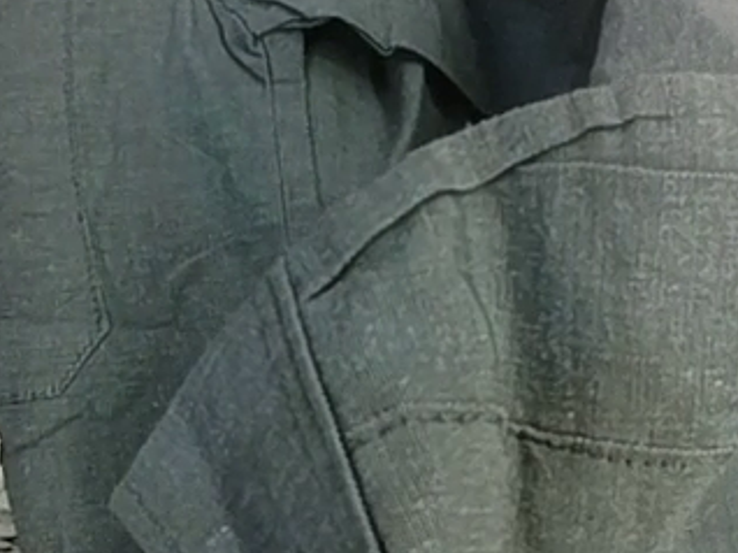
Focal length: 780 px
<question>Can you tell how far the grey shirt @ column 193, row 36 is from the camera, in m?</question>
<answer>0.216 m</answer>
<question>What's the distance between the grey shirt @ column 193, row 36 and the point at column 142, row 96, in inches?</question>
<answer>1.0 in</answer>
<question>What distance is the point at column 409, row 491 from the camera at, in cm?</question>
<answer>8.8 cm</answer>
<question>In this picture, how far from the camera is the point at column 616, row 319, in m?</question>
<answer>0.116 m</answer>
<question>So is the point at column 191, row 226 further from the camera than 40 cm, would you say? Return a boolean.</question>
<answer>False</answer>
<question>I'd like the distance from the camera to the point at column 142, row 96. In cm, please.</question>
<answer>20.6 cm</answer>
